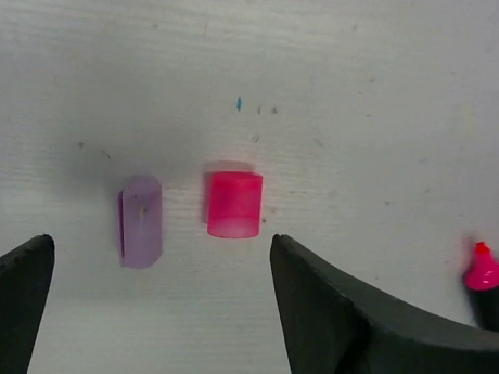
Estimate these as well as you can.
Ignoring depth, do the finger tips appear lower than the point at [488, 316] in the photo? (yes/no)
No.
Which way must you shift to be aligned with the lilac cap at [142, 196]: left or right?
I'm going with left.
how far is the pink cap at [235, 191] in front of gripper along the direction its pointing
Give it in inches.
2 inches in the pointing direction.
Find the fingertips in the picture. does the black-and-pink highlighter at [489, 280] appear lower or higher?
The black-and-pink highlighter at [489, 280] is lower in the picture.
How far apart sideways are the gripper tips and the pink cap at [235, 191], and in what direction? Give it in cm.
3 centimeters to the right or so.
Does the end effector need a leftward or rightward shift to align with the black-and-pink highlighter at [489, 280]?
Right for the black-and-pink highlighter at [489, 280].
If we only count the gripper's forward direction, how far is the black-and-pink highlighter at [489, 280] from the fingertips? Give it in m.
0.03 meters in the pointing direction.
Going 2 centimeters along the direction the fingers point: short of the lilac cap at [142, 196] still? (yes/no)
Yes
